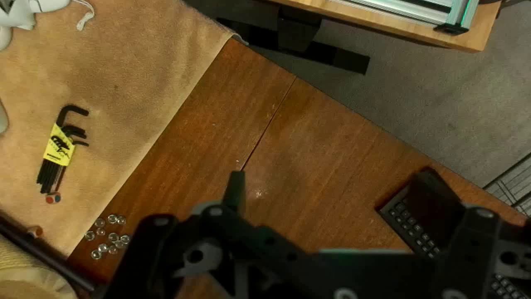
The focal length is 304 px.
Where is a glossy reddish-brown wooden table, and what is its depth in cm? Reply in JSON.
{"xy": [324, 166], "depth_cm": 61.2}
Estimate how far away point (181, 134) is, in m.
0.610
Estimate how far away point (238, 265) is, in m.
0.097
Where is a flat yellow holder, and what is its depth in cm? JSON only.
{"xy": [58, 152], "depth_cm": 60.2}
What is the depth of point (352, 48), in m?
1.306
